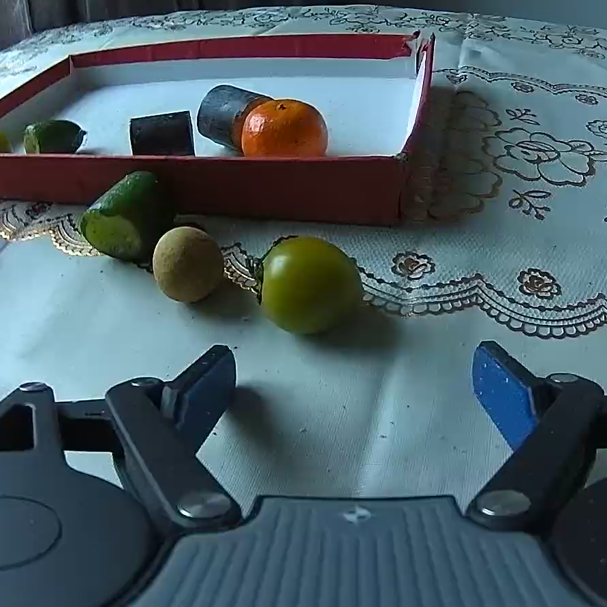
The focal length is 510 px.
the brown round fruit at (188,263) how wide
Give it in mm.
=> 29 millimeters.
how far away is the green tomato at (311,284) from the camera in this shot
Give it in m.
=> 0.164 meters.
